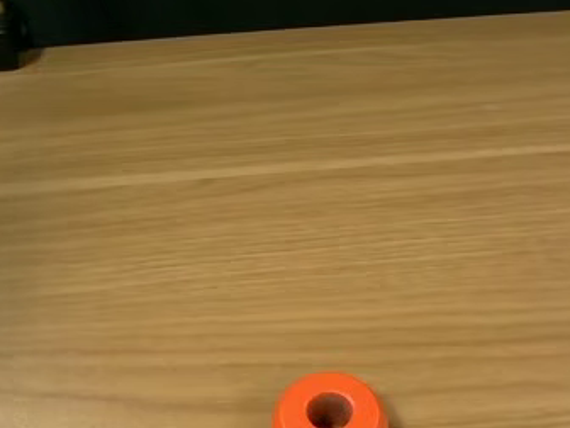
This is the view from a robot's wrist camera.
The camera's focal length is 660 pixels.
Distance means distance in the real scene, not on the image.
the point at column 448, row 206 ↔ the point at column 12, row 379 distance: 243 mm
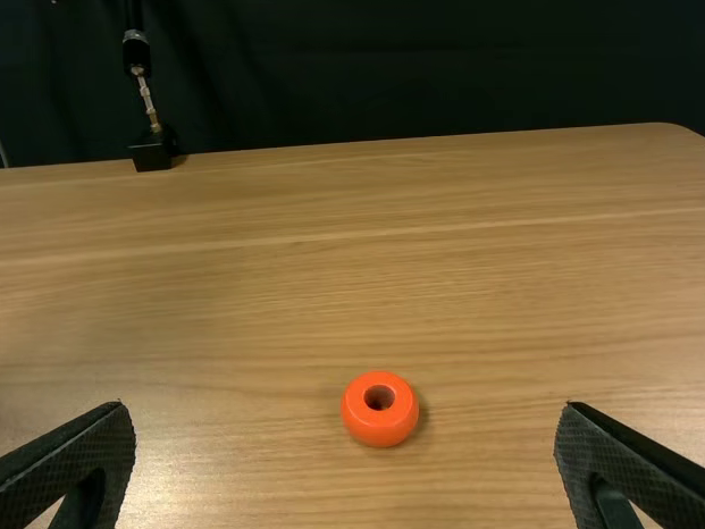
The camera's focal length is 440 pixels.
the point at column 422, row 91 ↔ the point at column 510, row 313 distance: 460 mm
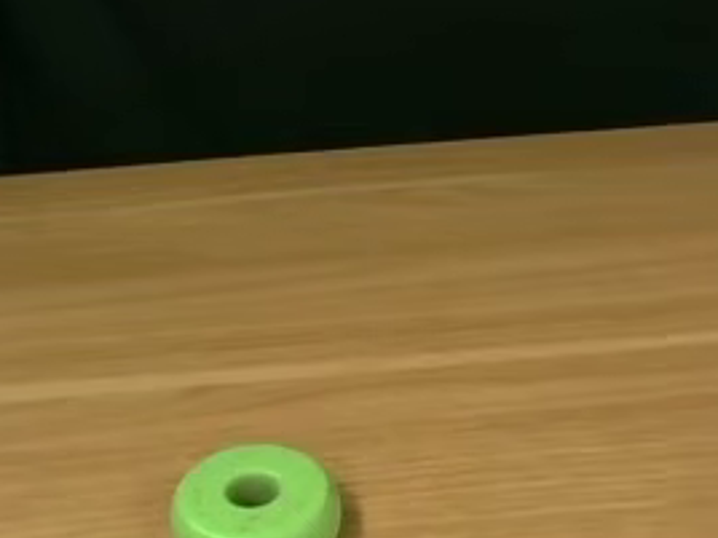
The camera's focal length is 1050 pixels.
the point at column 577, row 111 ↔ the point at column 408, row 507 distance: 450 mm
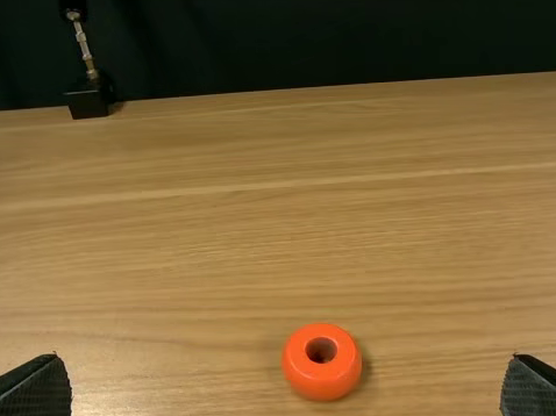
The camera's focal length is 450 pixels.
the point at column 432, row 309 ↔ the point at column 225, row 97 distance: 410 mm
